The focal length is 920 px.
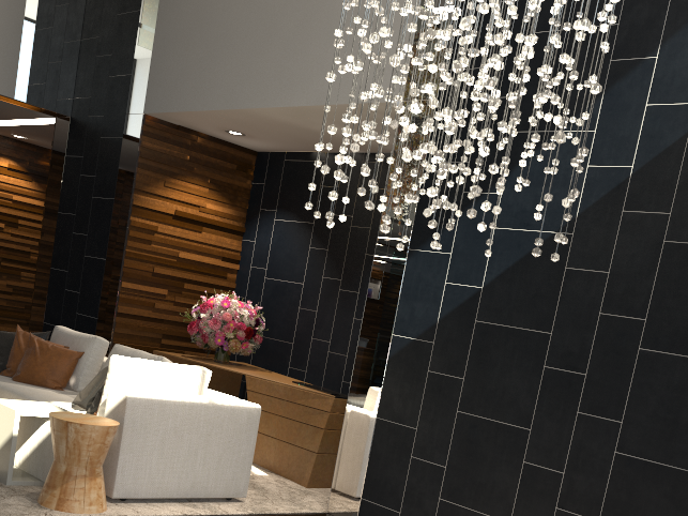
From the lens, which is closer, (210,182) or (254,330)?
(254,330)

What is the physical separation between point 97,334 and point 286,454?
2.52 meters

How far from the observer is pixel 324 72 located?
7055 millimetres

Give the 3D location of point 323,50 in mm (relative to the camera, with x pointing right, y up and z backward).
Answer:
(-143, 1433, -7101)

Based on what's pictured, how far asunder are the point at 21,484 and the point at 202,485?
110 centimetres

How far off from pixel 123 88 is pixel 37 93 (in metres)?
1.02

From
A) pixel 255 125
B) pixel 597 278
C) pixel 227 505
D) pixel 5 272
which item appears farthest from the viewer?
pixel 5 272

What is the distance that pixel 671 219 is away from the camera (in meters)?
4.88

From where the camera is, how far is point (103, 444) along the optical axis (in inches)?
202

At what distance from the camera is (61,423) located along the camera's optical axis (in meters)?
5.05

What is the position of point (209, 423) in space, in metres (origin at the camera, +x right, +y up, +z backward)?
(-0.86, -1.04, -5.83)

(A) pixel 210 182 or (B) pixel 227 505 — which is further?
(A) pixel 210 182

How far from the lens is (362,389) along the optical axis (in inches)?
245

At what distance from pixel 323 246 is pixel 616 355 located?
416 cm

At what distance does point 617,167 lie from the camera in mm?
5166

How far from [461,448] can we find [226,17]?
14.0 feet

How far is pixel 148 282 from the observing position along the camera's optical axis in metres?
8.88

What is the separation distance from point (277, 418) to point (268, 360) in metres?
1.56

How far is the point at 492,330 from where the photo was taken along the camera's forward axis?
554 cm

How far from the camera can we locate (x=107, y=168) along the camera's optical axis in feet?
29.9

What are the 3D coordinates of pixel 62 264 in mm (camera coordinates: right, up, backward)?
(-2819, -85, -9504)

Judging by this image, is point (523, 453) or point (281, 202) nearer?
point (523, 453)

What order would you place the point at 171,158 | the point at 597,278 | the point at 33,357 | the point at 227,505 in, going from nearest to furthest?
the point at 597,278 → the point at 227,505 → the point at 33,357 → the point at 171,158
